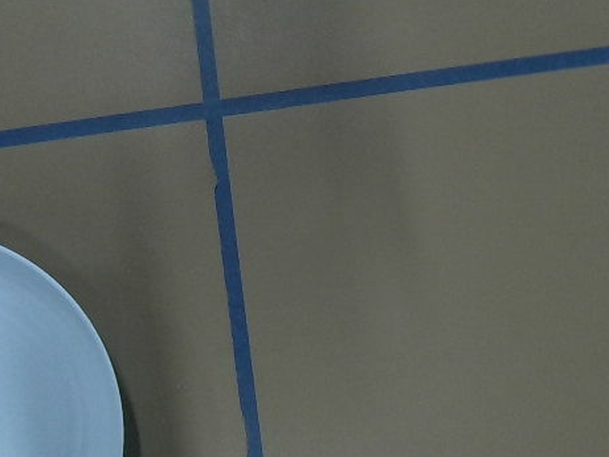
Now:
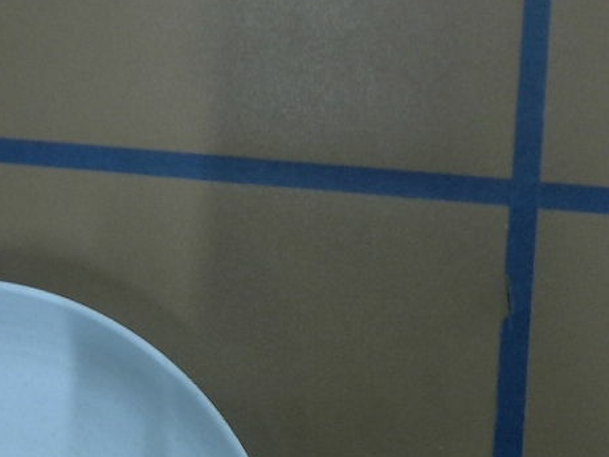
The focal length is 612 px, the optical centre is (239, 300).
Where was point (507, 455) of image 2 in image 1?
[231, 265]
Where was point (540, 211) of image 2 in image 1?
[224, 118]
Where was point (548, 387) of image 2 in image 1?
[247, 221]
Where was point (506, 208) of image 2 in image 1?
[203, 121]
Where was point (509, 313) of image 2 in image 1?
[216, 183]
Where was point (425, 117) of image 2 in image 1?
[144, 75]
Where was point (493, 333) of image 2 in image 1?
[209, 197]
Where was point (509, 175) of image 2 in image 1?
[200, 99]
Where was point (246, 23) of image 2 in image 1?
[23, 39]
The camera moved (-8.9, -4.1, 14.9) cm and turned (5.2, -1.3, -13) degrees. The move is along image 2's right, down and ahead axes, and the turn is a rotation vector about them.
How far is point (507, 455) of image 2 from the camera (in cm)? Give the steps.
In image 1: (231, 265)
Lens distortion: small
Without the rotation = (231, 265) rotated by (-5.2, 1.3, 13) degrees = (247, 321)
Disparity in x = 247 − 507 = -260 px
Pixels from centre = 247 − 239 = 8 px
Depth = (focal length × move right − pixels from centre × move ahead) / disparity = (612 × (-8.9) − 8 × 14.9) / (-260) = (-5446.8 − 119.2) / (-260) = -5566 / (-260) = 21.4 cm
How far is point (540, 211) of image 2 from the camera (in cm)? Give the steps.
In image 1: (224, 118)
Lens distortion: small
Without the rotation = (224, 118) rotated by (-5.2, 1.3, 13) degrees = (272, 179)
Disparity in x = 272 − 540 = -268 px
Pixels from centre = 272 − 239 = 33 px
Depth = (focal length × move right − pixels from centre × move ahead) / disparity = (612 × (-8.9) − 33 × 14.9) / (-268) = (-5446.8 − 491.7) / (-268) = -5938.5 / (-268) = 22.2 cm
